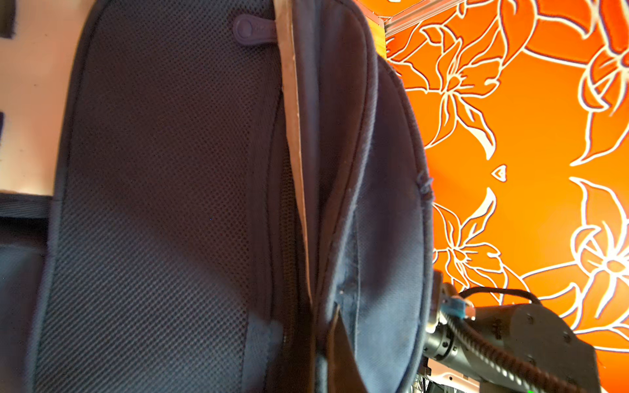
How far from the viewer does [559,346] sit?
0.537 feet

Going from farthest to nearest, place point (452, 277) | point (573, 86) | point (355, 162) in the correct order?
1. point (452, 277)
2. point (573, 86)
3. point (355, 162)

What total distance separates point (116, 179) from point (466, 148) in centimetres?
74.6

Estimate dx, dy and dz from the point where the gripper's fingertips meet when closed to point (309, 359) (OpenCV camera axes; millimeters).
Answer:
(-2, -4, -29)

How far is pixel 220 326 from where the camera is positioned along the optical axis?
96 millimetres

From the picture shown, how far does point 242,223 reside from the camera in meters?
0.104

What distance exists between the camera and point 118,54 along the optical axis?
0.105m

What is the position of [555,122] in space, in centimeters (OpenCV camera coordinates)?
(54.6, -14.3, 50.8)

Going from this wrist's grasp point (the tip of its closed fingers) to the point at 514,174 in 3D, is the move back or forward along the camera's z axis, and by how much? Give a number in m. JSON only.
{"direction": "forward", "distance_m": 0.481}

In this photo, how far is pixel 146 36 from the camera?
0.106 m

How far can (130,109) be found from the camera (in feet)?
0.342

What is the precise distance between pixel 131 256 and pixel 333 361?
96 millimetres

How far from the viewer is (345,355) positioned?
63 millimetres

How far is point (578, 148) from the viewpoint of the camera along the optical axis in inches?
19.40

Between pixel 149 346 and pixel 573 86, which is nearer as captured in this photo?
pixel 149 346

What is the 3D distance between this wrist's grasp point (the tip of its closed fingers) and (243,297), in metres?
0.034

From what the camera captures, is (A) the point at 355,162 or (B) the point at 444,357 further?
(B) the point at 444,357

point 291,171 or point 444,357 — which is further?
point 444,357

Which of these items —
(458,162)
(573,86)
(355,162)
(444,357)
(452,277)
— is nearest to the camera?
(355,162)

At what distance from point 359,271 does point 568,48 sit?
71.6cm

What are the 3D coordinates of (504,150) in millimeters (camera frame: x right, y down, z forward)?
(486, -95, 577)

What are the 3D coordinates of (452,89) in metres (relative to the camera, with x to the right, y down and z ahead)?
(0.376, -0.263, 0.624)

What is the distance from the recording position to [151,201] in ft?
0.332

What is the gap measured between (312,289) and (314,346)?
18 millimetres

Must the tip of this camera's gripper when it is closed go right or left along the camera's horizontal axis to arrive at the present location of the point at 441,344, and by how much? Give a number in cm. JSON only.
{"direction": "right", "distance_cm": 12.2}

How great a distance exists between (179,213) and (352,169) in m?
0.081

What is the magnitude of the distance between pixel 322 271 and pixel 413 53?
771mm
